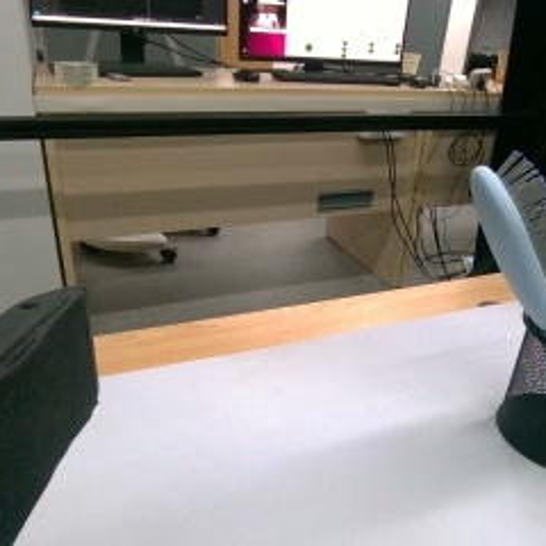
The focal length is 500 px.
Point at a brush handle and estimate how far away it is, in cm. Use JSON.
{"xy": [499, 217], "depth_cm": 29.1}
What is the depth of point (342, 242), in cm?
225.7
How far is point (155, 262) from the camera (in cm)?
203.1
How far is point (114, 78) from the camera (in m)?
1.357
